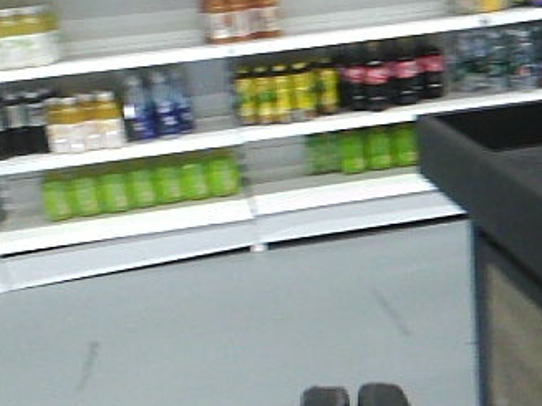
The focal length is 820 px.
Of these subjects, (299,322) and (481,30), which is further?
(481,30)

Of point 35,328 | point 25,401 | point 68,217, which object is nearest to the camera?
point 25,401

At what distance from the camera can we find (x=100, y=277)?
2862 mm

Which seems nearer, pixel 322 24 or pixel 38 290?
pixel 38 290

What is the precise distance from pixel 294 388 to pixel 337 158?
53.80 inches

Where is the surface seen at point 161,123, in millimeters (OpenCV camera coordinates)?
(-378, -274, 2924)

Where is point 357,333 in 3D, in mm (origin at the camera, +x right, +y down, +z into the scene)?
(232, 358, 2209)

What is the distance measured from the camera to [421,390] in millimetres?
1887

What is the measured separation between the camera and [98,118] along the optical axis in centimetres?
282.1

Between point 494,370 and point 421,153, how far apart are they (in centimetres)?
37.9

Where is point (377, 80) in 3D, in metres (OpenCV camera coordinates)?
(0.378, -0.439, 2.939)

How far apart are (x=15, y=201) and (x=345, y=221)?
123.1 cm

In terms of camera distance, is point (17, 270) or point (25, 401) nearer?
point (25, 401)

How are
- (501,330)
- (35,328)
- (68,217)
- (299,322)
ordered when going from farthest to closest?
(68,217), (35,328), (299,322), (501,330)

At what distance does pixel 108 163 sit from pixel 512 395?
202.9 centimetres

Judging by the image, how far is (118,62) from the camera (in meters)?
2.813

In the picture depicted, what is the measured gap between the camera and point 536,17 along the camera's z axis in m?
2.899

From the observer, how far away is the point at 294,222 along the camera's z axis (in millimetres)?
2910

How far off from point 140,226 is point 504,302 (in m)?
1.841

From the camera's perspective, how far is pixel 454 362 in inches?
78.40

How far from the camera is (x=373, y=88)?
2954mm

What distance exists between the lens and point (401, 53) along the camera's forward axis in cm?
309.8

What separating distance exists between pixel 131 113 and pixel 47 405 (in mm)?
1176
